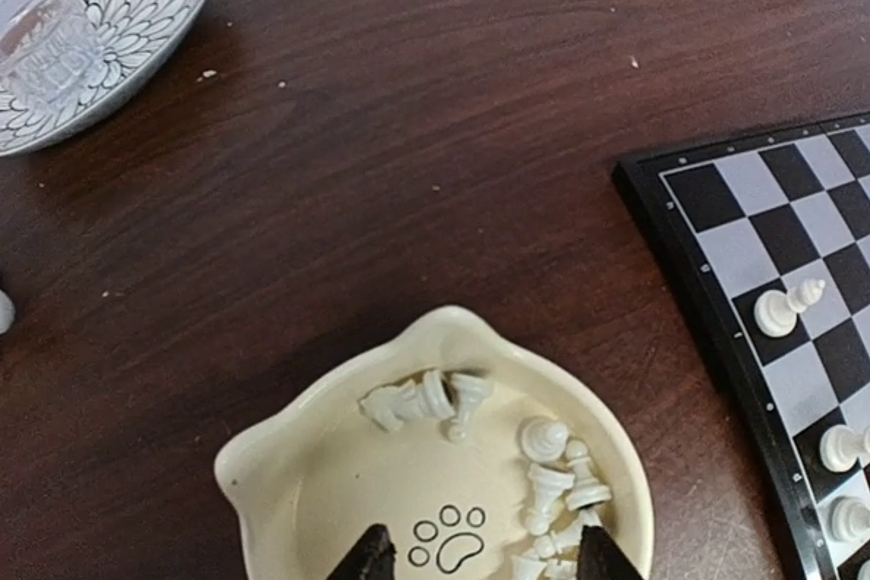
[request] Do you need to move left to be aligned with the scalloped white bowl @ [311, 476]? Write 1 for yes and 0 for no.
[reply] 1
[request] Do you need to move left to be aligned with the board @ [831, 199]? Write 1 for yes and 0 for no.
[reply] 0
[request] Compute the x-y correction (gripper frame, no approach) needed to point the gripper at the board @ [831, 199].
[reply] 7.1 in right / 1.8 in up.
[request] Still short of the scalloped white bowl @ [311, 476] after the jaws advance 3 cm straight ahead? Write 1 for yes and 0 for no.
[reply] 1
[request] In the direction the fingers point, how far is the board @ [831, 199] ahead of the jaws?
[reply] 6.0 in forward.
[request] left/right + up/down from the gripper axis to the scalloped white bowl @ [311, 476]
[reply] 2.5 in left / 1.5 in down.
